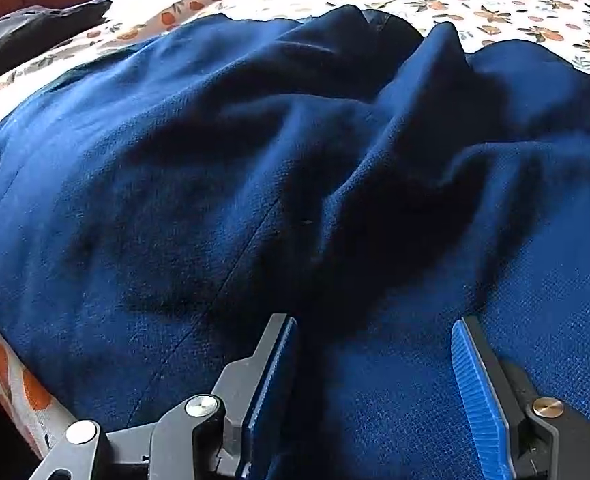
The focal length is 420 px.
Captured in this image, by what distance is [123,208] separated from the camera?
13.2cm

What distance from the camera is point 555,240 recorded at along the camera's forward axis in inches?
5.15

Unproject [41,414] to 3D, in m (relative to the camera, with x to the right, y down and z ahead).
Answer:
(-0.090, 0.059, 0.117)

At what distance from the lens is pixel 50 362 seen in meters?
0.117

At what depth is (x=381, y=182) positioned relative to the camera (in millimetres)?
142

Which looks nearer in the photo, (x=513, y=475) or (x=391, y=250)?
(x=513, y=475)

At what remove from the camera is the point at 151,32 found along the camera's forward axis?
339 millimetres

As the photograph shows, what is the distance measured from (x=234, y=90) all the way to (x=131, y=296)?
0.093 metres

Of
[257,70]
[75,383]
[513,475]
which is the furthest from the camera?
[257,70]

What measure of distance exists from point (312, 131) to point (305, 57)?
0.061 metres

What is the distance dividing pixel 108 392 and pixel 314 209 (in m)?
0.088

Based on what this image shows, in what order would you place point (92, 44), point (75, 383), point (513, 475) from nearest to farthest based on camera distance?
point (513, 475) → point (75, 383) → point (92, 44)

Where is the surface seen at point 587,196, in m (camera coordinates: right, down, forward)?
(0.116, -0.016, 0.139)

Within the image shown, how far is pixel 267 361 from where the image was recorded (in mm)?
94

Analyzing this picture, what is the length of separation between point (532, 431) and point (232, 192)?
0.366ft

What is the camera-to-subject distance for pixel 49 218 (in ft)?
0.437

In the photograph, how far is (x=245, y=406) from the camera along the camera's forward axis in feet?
0.260

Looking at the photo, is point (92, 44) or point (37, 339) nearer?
point (37, 339)

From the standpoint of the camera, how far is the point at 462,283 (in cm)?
12.9

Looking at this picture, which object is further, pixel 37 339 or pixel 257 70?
pixel 257 70

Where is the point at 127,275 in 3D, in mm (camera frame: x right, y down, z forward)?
(-52, 11, 123)

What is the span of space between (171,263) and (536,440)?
106 mm

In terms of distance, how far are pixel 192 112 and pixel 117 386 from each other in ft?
0.323
